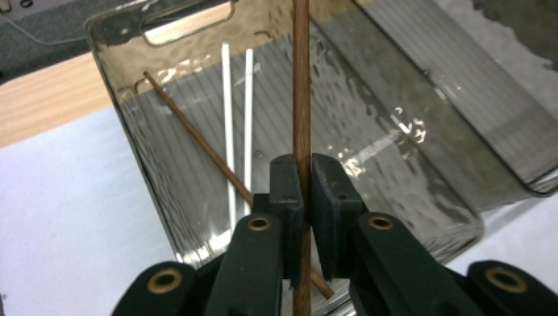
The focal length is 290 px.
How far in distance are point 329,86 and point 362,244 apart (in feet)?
0.75

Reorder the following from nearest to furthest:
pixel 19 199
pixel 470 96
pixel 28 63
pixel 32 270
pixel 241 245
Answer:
pixel 241 245 < pixel 32 270 < pixel 19 199 < pixel 470 96 < pixel 28 63

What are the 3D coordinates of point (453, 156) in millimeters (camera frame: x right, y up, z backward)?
(124, 2, -202)

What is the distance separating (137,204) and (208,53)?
16.1 cm

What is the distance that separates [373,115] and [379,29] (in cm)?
7.8

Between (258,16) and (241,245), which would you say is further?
(258,16)

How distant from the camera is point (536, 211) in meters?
0.24

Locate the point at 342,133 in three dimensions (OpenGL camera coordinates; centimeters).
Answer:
(5.8, 2.2, -25.7)

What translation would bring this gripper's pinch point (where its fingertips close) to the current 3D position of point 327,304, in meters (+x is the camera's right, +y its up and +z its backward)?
(0.024, -0.095, -0.085)

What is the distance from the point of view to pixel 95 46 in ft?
0.70

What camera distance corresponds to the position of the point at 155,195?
158 millimetres

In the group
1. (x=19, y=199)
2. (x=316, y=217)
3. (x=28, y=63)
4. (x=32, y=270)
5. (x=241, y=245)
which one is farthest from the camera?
(x=28, y=63)

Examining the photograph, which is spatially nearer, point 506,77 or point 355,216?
point 355,216

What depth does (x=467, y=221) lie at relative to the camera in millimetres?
232

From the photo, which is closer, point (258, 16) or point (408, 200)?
point (408, 200)

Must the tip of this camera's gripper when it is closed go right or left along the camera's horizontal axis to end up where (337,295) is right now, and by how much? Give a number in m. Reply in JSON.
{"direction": "right", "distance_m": 0.032}

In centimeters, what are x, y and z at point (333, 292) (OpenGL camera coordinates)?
(3.9, -9.7, -20.5)

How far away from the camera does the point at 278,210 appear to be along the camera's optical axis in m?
0.07

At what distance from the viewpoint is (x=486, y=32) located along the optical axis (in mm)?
291

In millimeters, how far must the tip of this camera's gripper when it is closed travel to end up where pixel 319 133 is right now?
149

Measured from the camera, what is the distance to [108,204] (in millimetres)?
232

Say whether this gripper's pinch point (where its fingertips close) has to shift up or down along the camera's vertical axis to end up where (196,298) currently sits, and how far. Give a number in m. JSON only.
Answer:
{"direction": "down", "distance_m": 0.021}

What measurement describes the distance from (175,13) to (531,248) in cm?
34.8

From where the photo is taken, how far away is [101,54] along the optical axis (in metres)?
0.22

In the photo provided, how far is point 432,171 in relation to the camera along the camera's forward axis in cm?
23.0

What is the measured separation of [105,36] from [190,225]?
165 mm

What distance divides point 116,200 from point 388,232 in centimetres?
23.1
